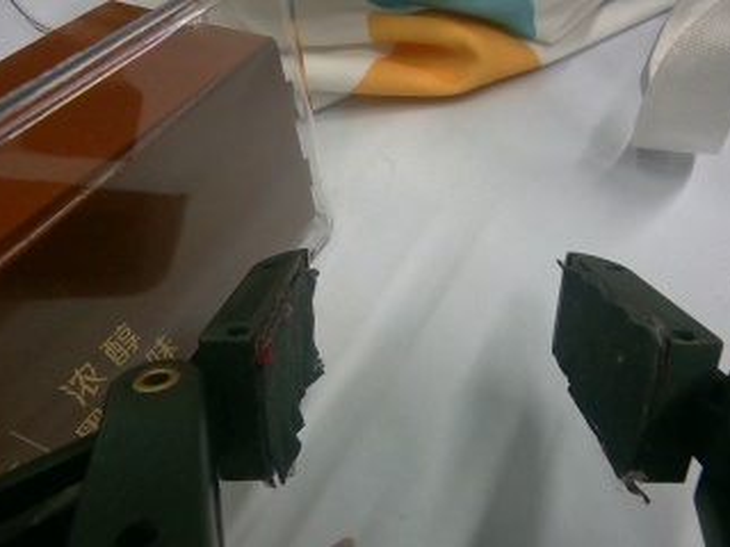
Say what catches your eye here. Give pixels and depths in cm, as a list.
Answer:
- brown box [78,229]: 8.0 cm

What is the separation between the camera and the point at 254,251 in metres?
0.122

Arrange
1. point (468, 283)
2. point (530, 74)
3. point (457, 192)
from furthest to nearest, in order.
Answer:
1. point (530, 74)
2. point (457, 192)
3. point (468, 283)

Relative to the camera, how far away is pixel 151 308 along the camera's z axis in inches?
3.90

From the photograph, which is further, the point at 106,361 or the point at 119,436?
the point at 106,361

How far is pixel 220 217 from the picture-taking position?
0.350 feet

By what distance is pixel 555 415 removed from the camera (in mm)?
112

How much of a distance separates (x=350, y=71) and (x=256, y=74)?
3.02 inches

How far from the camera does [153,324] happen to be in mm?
101

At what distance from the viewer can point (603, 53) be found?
0.642ft

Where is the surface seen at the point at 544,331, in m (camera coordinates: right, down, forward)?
(0.046, 0.015, 0.125)

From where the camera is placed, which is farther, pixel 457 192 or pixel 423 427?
pixel 457 192

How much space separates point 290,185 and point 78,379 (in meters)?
0.063

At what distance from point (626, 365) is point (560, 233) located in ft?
0.276

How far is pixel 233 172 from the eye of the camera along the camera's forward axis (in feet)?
0.345

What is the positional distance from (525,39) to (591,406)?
14.6 centimetres

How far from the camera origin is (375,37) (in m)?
0.173

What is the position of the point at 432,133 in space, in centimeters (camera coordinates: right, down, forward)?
(2.4, -4.9, 17.4)
